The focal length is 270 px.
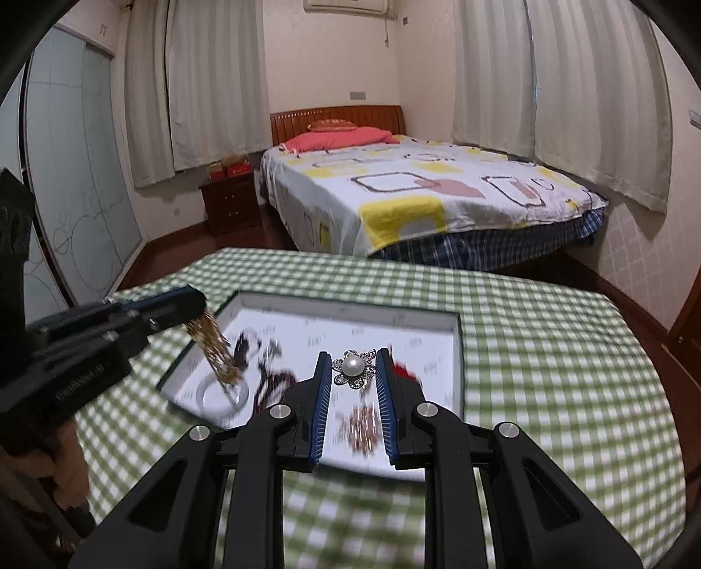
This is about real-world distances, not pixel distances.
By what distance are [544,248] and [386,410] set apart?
3.635ft

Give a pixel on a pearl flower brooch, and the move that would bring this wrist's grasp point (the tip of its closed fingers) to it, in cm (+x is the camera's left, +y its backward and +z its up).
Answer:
[353,366], offset (0.1, 1.1, 0.3)

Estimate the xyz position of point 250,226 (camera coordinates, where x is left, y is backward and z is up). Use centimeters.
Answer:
(87.7, -212.0, 56.3)

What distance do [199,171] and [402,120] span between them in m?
2.119

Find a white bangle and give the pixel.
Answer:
(221, 396)

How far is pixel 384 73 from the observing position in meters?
2.120

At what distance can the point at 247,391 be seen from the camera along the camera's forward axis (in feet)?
0.913

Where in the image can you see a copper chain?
(361,427)

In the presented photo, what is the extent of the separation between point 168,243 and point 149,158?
2.799 feet

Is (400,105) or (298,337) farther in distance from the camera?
(400,105)

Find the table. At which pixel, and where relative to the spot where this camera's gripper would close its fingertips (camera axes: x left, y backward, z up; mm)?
(548,372), offset (-242, -131, -62)

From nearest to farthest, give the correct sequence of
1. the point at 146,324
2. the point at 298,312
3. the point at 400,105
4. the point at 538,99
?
the point at 146,324, the point at 298,312, the point at 538,99, the point at 400,105

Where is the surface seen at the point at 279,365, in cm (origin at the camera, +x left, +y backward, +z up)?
(9.1, -31.3, -8.8)

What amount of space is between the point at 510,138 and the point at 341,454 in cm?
189.1

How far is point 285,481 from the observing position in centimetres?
19.6

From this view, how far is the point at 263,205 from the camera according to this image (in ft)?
7.724

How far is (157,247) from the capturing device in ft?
6.729

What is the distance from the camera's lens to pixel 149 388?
278 millimetres

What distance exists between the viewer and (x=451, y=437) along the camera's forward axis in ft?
0.217

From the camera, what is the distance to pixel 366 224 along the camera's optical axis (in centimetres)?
54.1

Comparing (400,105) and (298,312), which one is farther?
(400,105)
